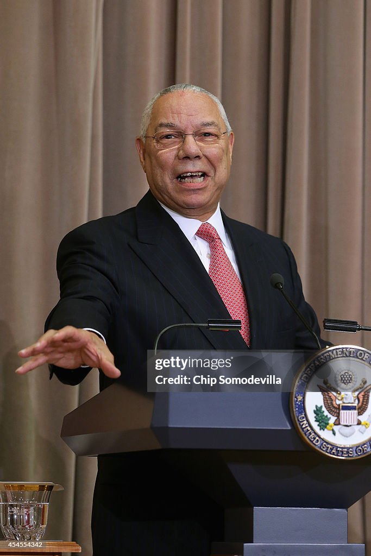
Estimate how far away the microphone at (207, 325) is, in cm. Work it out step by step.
Edge pixels: (154, 342), (239, 320)
Real span parallel to the image plane ≈ 13.2 cm
Apparent span = √((239 − 154)² + (342 − 320)²) = 88 px
Focal length ≈ 2470 px
Distance = focal length × real span / apparent span = 2470 × 13.2 / 88 = 370.5 cm
